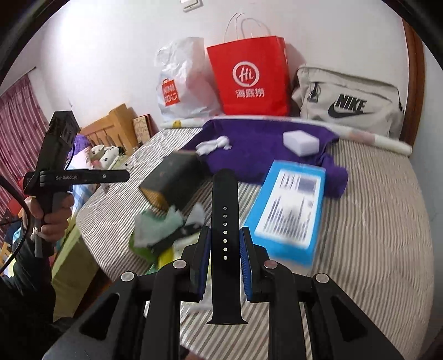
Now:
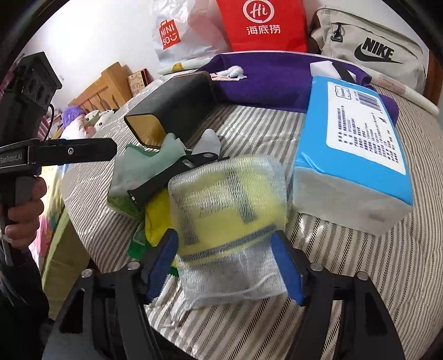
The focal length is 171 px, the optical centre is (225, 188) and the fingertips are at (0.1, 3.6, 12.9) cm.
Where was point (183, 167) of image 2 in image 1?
[181, 233]
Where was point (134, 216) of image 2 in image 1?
[148, 259]
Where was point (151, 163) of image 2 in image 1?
[161, 228]
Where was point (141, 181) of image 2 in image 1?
[155, 240]
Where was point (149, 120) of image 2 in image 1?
[157, 193]
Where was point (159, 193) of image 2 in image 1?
[167, 249]
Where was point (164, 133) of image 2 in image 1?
[167, 204]
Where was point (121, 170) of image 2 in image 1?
[142, 230]
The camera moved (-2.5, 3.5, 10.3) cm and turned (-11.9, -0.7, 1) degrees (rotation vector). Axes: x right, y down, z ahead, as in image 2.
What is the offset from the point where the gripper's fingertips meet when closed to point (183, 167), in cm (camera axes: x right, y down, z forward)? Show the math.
Same point in image 1: (181, 233)
Lens distortion: too large to triangulate
Depth ≈ 14.9 cm
Right of the camera = (x − centre x) × depth ÷ focal length = (183 − 225) × 14.9 ÷ 171 = -3.7 cm
Down from the camera = (y − centre y) × depth ÷ focal length = (167 − 188) × 14.9 ÷ 171 = -1.8 cm
From the fingertips = (right, down, depth) − fingertips = (-3.7, -1.8, 14.9) − (0.1, 3.6, 12.9) = (-3.8, -5.4, 2.0) cm
If I closed now, would that point be between the fingertips? no
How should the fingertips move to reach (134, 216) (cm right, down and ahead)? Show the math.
Same point in image 1: (148, 259)
Lens distortion: too large to triangulate
Depth ≈ 14.6 cm
Right of the camera ≈ -8.7 cm
Down from the camera ≈ 2.6 cm
From the fingertips = (right, down, depth) − fingertips = (-8.7, 2.6, 14.6) − (0.1, 3.6, 12.9) = (-8.8, -1.0, 1.7) cm
If I closed now, would that point be between the fingertips? no
